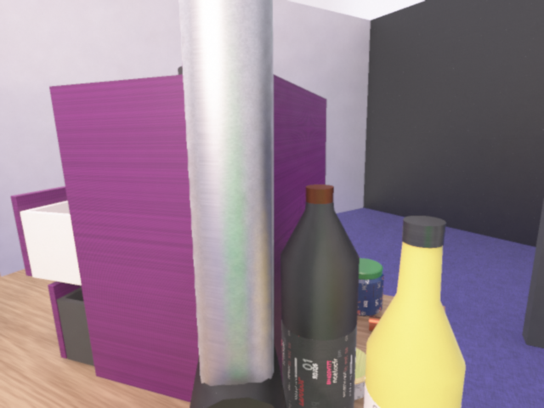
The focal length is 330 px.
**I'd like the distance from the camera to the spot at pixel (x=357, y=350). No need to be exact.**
51 centimetres

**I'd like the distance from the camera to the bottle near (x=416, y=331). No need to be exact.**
25 centimetres

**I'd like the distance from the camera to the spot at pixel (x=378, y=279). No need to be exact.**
65 centimetres

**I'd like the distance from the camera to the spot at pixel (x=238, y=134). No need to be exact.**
22 centimetres

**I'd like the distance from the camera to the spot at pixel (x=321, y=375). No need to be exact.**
36 centimetres

